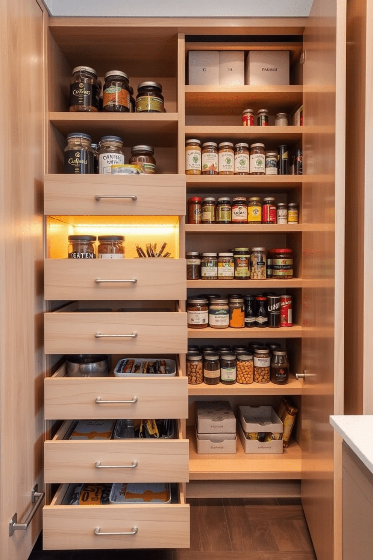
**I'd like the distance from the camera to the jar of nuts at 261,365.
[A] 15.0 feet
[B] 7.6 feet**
B

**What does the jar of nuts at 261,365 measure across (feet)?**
0.2 feet

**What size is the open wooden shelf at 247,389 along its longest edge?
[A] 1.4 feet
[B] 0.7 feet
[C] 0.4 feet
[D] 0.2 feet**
A

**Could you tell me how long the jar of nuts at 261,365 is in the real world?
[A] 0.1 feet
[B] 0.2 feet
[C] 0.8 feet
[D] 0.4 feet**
D

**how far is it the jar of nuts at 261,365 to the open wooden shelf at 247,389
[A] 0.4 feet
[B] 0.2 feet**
A

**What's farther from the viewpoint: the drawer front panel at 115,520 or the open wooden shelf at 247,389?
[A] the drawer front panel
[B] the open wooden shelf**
B

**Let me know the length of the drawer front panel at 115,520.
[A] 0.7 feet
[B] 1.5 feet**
B

